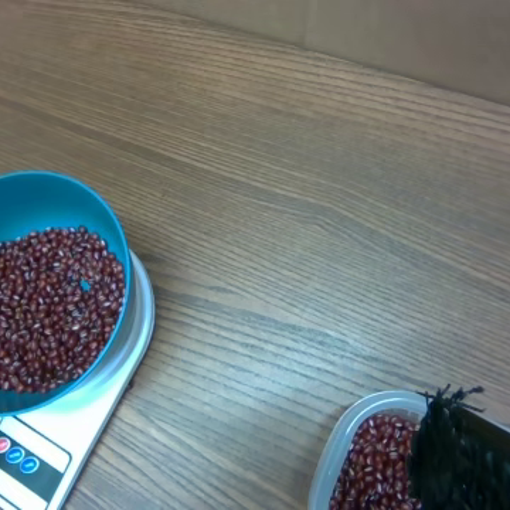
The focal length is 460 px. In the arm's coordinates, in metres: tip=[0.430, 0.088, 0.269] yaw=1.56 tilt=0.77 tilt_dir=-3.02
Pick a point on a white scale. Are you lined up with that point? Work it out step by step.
White scale: at (36, 446)
Spot straight below the gripper: (245, 414)
Offset right in the image ≈ -0.160 m
Offset up in the image ≈ -0.025 m
Image right, in the arm's axes = (cos(yaw), sin(yaw)) = (cos(1.56), sin(1.56)) = (0.011, 1.000)
Image up, in the arm's axes = (-sin(yaw), cos(yaw)) = (-1.000, 0.011)
Move = offset right * image right + offset up * image up = -0.160 * (0.011, 1.000) + (-0.025) * (-1.000, 0.011) = (0.023, -0.160) m
New position = tip + move = (0.430, 0.088) + (0.023, -0.160) = (0.453, -0.072) m
Distance to move = sqrt(0.023^2 + (-0.160)^2) = 0.162 m
Lined up (within 0.02 m)? 0.162 >= 0.02, so no
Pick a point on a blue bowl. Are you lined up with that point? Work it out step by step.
Blue bowl: at (23, 203)
Spot straight below the gripper: (245, 414)
Offset right in the image ≈ -0.165 m
Offset up in the image ≈ 0.153 m
Image right, in the arm's axes = (cos(yaw), sin(yaw)) = (cos(1.56), sin(1.56)) = (0.011, 1.000)
Image up, in the arm's axes = (-sin(yaw), cos(yaw)) = (-1.000, 0.011)
Move = offset right * image right + offset up * image up = -0.165 * (0.011, 1.000) + 0.153 * (-1.000, 0.011) = (-0.155, -0.163) m
New position = tip + move = (0.430, 0.088) + (-0.155, -0.163) = (0.275, -0.075) m
Distance to move = sqrt((-0.155)^2 + (-0.163)^2) = 0.225 m
Lined up (within 0.02 m)? 0.225 >= 0.02, so no
